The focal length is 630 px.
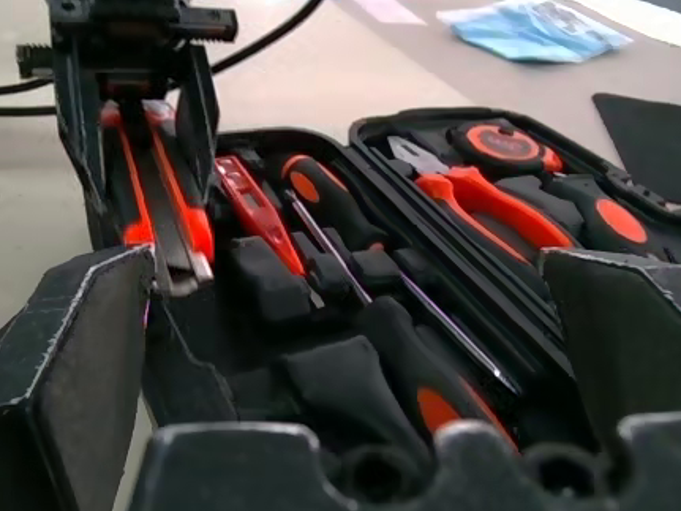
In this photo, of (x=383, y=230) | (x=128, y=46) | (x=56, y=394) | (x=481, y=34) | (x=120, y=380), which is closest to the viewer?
(x=56, y=394)

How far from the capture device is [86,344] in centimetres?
6.9

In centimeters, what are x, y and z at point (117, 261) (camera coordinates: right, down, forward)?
(-3.1, 0.1, 8.6)

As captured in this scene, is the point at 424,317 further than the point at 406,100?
No

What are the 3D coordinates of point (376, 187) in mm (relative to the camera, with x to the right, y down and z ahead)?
(19, -36, 330)

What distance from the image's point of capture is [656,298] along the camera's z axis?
7.3 centimetres

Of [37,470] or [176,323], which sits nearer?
[37,470]

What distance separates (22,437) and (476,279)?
0.231 m

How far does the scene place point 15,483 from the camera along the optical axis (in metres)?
0.060

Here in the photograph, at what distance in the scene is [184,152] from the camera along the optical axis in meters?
0.252

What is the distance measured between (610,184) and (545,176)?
0.036 metres

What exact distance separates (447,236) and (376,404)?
0.359 feet

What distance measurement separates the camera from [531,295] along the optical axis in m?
0.266

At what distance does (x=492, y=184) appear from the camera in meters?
0.351

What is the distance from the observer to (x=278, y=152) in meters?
0.365

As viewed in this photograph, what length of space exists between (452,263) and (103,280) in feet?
0.708

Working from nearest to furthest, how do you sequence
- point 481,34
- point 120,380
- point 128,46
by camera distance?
point 120,380 → point 128,46 → point 481,34

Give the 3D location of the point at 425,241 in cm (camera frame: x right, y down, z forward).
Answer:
(3.9, -0.7, 29.2)

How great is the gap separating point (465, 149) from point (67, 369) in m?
0.347

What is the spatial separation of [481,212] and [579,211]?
54 mm

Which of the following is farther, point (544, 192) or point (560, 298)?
point (544, 192)

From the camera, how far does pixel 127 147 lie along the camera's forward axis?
247 mm

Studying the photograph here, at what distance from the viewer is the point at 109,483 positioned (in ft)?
0.247
